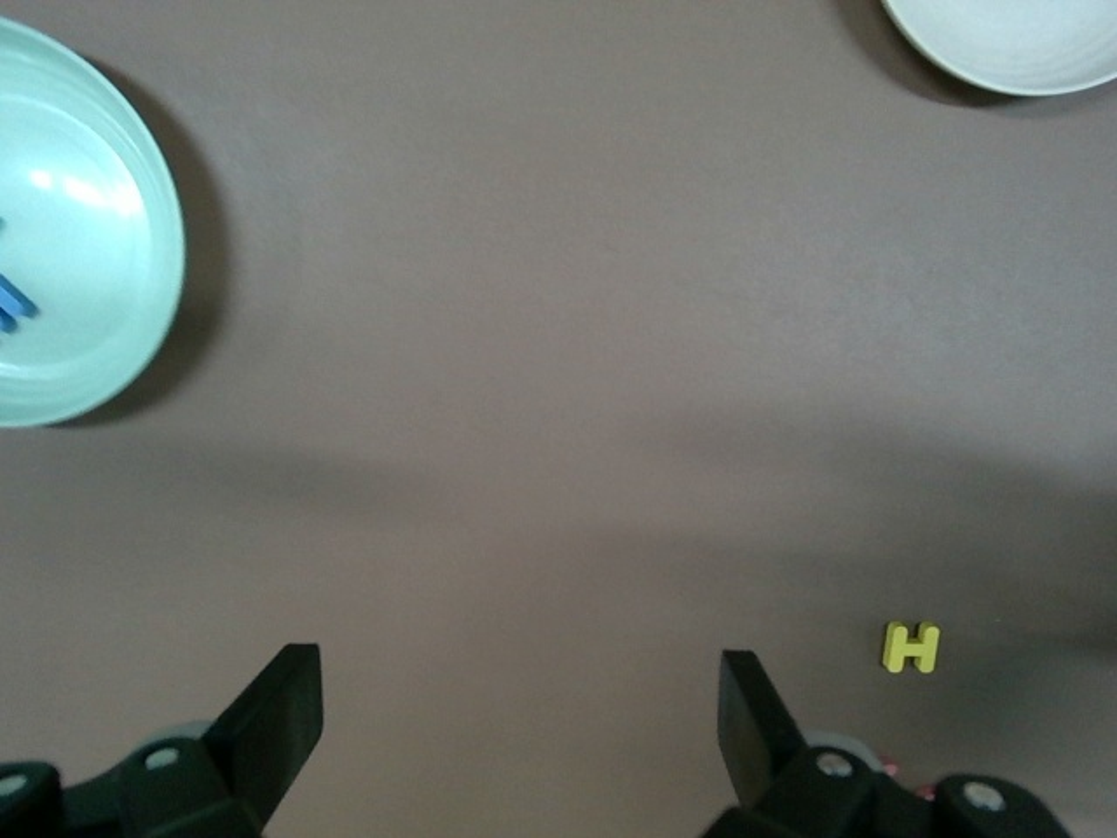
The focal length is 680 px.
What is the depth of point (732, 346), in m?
0.386
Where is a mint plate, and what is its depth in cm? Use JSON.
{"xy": [105, 227], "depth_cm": 35.2}
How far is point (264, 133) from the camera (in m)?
0.354
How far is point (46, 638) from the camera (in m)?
0.401
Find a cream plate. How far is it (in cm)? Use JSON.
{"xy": [1011, 44], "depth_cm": 35.6}
